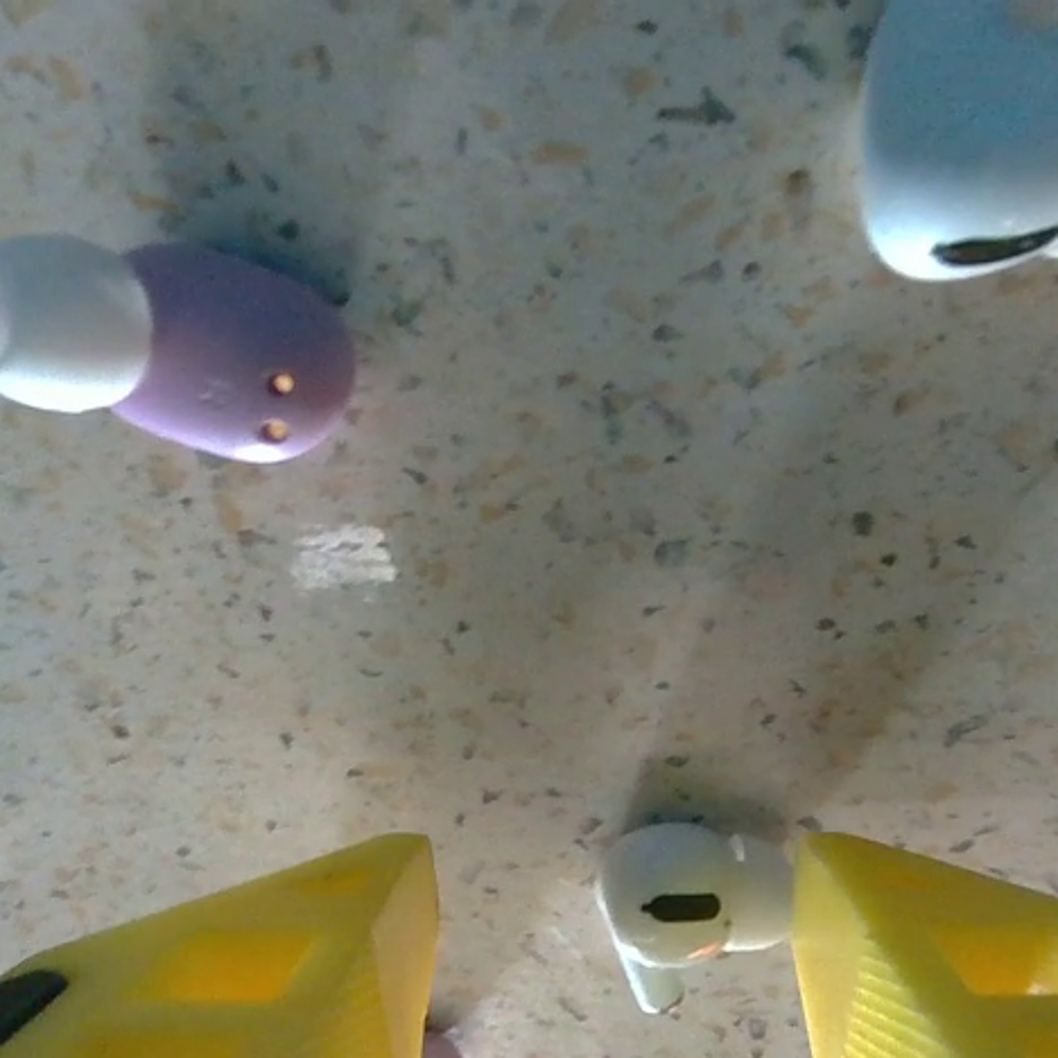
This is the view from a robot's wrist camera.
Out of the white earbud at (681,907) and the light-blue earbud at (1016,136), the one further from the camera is the white earbud.
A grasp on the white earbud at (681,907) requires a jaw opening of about 1.5cm.
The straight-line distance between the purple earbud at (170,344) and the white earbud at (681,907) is 7.1cm.
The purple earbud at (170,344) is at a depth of 6.4cm.
